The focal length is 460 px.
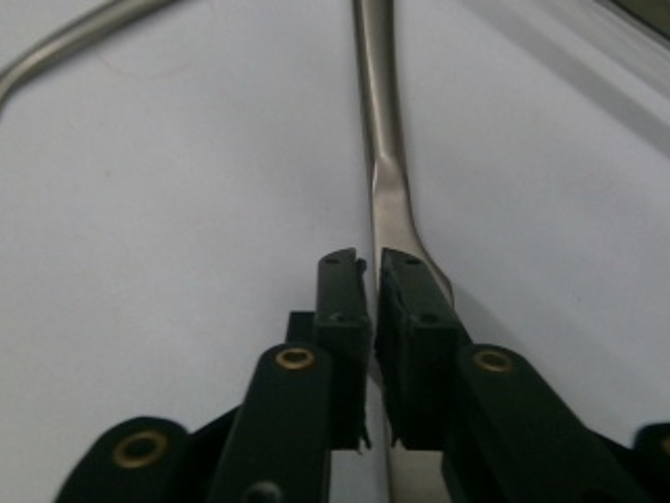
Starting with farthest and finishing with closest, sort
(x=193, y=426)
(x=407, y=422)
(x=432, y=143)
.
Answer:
(x=432, y=143), (x=193, y=426), (x=407, y=422)

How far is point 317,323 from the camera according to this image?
7.3cm

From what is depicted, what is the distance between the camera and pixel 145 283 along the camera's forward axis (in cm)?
12.1

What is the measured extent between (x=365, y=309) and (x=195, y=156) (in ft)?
0.26

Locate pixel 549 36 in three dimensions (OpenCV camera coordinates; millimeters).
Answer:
(67, -67, 144)

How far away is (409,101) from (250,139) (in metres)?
0.05

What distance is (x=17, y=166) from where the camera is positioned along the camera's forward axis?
13.0 centimetres

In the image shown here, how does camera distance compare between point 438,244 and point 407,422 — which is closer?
point 407,422

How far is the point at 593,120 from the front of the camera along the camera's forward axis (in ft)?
0.45

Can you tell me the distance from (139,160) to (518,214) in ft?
0.36

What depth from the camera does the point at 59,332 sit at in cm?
11.8

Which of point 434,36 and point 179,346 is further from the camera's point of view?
point 434,36

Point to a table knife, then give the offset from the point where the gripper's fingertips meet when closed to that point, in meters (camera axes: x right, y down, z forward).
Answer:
(382, 126), offset (0.008, -0.043, 0.021)

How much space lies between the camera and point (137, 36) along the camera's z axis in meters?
0.14

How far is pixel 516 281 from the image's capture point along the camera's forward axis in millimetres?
124

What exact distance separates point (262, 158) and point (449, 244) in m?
0.06

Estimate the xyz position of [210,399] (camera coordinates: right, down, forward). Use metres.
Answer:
(-0.032, 0.037, 0.114)

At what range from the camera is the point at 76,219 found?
12.6cm
